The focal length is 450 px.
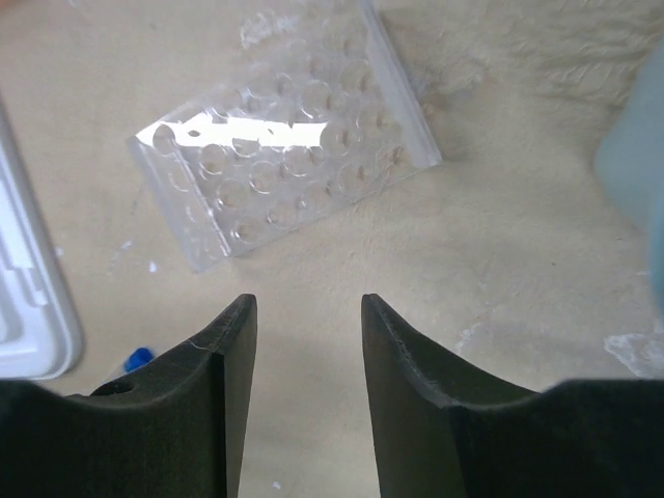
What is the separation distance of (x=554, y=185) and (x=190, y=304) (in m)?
0.211

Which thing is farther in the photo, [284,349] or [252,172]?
[284,349]

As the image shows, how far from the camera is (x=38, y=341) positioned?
0.292 metres

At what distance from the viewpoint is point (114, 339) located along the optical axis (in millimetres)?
295

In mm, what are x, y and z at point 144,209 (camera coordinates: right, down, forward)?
(-112, -24, 265)

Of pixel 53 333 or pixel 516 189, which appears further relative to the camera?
pixel 53 333

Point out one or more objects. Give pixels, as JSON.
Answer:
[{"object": "clear holed rack", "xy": [280, 182]}]

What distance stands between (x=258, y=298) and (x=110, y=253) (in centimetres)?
10.2

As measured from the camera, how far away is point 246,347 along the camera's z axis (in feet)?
0.396

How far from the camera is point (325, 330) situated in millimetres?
258

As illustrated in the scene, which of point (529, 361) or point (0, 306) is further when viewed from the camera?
point (0, 306)

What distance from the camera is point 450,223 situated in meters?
0.228

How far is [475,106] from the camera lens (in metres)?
0.213

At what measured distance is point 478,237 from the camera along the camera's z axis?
227 millimetres

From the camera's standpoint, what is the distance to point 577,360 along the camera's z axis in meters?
0.231

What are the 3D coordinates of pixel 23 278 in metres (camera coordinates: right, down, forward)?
(-0.201, 0.019, 0.282)

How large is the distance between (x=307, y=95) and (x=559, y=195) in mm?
130

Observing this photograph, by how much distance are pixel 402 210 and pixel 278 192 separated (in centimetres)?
6.7
